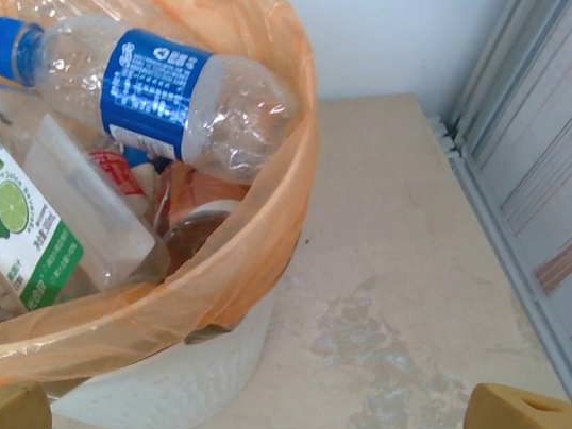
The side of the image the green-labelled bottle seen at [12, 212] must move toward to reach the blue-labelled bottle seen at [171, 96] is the right.
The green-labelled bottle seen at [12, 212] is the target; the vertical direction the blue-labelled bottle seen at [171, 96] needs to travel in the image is down.
